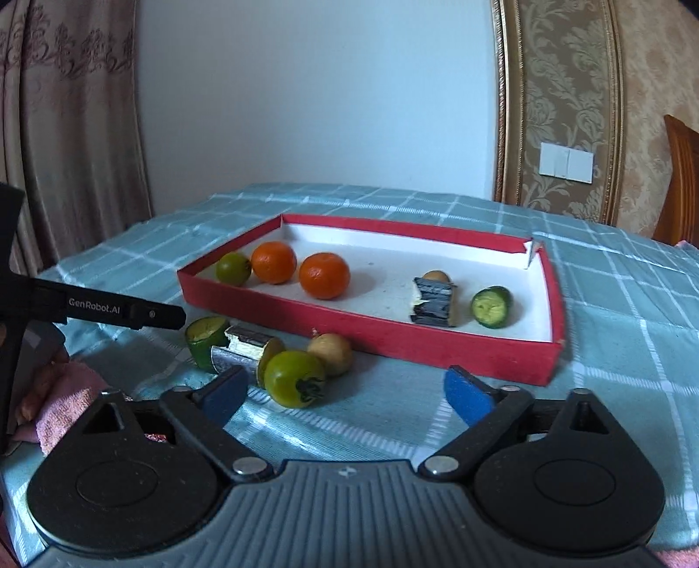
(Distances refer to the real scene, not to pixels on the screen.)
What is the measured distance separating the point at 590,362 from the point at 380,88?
87.2 centimetres

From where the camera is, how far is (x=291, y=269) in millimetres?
300

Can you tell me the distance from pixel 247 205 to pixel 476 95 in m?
0.68

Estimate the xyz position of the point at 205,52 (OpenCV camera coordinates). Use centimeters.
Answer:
(-47.8, -80.7, 80.6)

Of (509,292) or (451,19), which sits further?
(451,19)

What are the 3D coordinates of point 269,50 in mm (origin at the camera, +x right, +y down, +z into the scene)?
(-239, -743, 788)

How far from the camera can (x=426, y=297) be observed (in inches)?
8.95

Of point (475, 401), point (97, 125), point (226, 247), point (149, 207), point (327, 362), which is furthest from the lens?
point (149, 207)

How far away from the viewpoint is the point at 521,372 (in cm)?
17.7

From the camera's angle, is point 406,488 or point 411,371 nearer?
point 406,488

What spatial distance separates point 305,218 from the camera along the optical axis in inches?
15.95

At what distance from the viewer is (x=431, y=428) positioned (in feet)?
0.53

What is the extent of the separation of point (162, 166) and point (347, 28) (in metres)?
0.82

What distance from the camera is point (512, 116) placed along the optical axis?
0.66 m

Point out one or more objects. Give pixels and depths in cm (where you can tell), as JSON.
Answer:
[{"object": "white switch plate", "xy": [565, 162], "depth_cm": 68.3}, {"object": "pale core", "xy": [245, 351], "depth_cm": 18.2}, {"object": "brownish curtain", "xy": [65, 109]}, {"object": "small tan round fruit", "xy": [435, 276]}, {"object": "small green citrus fruit", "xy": [233, 269], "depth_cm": 29.0}, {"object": "pale wall", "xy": [305, 88], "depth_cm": 83.2}]

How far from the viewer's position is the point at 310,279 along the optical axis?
26.9 cm

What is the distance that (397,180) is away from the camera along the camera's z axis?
0.91 meters
